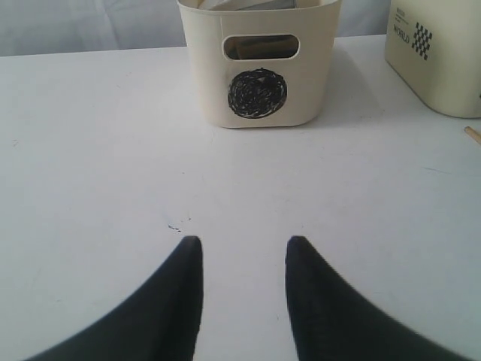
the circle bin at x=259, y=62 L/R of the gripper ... right
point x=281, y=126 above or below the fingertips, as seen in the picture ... above
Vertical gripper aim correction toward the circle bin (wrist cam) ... up
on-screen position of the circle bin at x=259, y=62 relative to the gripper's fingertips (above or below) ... above
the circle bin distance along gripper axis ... 30.4 cm
